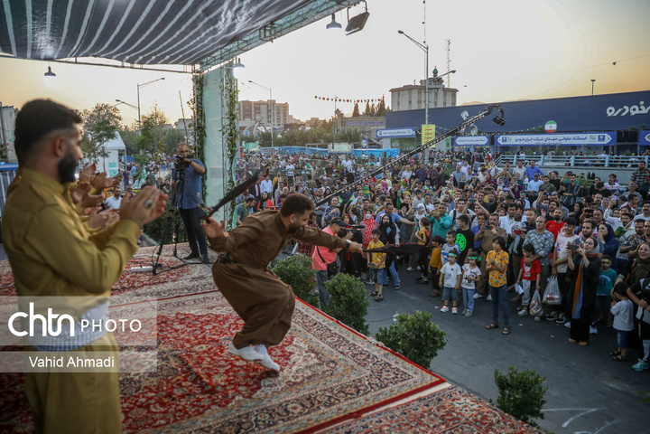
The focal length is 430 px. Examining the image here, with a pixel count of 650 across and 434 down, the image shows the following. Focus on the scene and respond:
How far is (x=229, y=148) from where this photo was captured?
9648 millimetres

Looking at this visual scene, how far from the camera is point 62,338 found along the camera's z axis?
71.4 inches

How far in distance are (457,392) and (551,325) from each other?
461 centimetres

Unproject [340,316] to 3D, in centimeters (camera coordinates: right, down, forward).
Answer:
(21, 134, 580)

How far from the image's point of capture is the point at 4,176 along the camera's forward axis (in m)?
11.4

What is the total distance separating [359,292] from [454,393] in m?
2.35

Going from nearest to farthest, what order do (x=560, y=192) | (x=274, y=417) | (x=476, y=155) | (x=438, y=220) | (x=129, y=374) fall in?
(x=274, y=417) < (x=129, y=374) < (x=438, y=220) < (x=560, y=192) < (x=476, y=155)

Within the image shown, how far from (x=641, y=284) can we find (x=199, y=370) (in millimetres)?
5772

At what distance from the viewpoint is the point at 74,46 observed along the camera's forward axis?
786cm

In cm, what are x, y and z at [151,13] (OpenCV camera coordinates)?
(-256, -299, 634)

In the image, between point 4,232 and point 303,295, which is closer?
point 4,232

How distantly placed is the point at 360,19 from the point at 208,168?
4921 mm

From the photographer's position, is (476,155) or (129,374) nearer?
(129,374)

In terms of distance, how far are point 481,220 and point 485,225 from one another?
0.47ft

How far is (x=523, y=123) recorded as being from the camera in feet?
114

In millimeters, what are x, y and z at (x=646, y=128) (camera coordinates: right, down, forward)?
(20375, -5573, 27281)

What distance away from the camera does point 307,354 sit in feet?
14.1

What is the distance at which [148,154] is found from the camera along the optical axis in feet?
80.1

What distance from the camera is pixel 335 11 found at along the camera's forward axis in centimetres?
680

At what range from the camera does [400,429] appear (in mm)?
3174

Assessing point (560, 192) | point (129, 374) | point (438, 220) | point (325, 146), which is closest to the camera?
point (129, 374)

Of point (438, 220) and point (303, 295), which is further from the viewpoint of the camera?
point (438, 220)

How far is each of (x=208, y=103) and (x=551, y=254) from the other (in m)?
7.83
